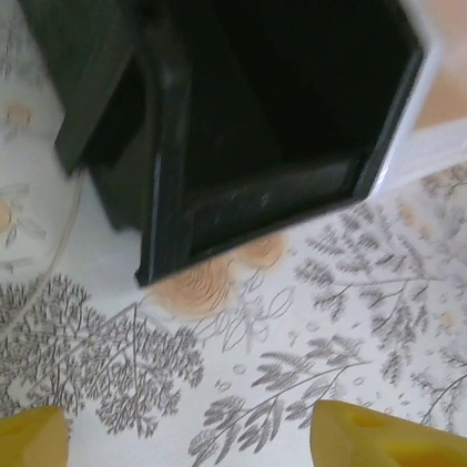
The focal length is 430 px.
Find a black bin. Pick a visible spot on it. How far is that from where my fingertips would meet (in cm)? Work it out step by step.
Where the fingertips would meet: at (187, 425), depth ≈ 9.4 cm
Black bin: at (225, 121), depth ≈ 20.5 cm
Ahead = object depth - fingertip depth = 20.5 - 9.4 = 11.1 cm
Right of the fingertips ≈ 2.0 cm
Down from the fingertips ≈ -10.4 cm
Straight-line distance = √(ahead² + right² + down²) = √(11.1² + 2.0² + (-10.4)²) = 15.3 cm
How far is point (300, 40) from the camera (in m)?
0.186
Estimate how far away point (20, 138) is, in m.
0.161
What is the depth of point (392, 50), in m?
0.159
